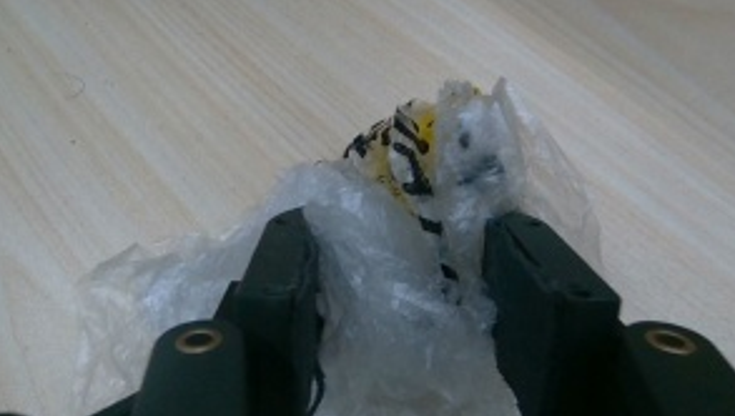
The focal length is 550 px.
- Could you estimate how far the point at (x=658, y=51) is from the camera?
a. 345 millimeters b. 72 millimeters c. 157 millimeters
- c
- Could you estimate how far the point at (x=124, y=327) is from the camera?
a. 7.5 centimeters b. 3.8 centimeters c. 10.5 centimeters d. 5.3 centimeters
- c
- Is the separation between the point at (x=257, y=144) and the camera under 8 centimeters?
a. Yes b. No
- b
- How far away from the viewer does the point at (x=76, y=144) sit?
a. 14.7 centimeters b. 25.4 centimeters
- a
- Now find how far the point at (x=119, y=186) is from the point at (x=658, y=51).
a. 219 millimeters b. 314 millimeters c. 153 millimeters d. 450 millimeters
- c
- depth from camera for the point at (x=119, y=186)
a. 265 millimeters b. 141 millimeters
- b
